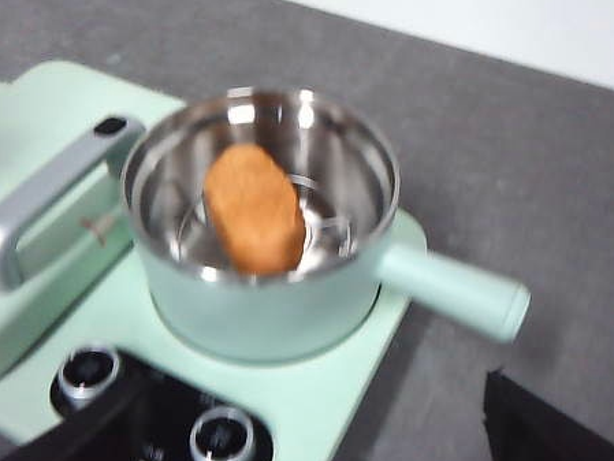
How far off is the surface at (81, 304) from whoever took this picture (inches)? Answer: The surface at (81, 304) sits about 15.6 in away.
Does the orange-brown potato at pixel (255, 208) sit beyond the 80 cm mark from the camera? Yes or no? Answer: no
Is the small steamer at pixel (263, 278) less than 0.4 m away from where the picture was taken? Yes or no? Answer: yes
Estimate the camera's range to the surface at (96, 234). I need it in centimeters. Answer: About 39.6 cm.
